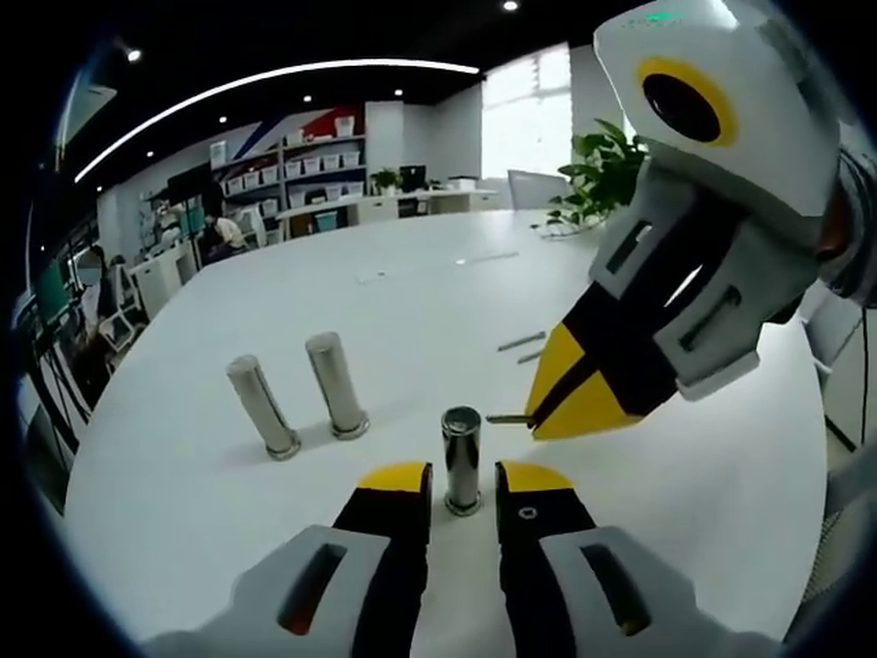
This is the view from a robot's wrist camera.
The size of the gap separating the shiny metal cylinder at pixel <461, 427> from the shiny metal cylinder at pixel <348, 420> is 7.0 cm.
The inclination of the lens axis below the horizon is 29°.
